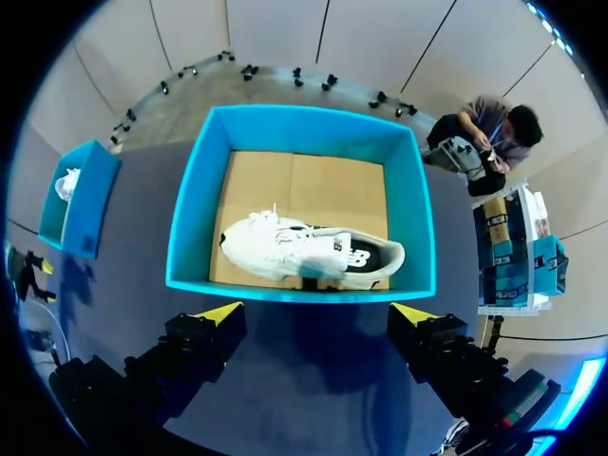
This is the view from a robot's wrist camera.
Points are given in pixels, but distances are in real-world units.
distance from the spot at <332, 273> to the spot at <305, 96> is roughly 175.6 centimetres
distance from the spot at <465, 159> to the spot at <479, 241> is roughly 114.3 centimetres
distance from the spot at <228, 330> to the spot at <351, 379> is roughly 36.9 centimetres
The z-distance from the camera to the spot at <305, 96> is 147.2 centimetres.
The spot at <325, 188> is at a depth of 40.9 centimetres.
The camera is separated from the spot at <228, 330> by 8.2 centimetres.
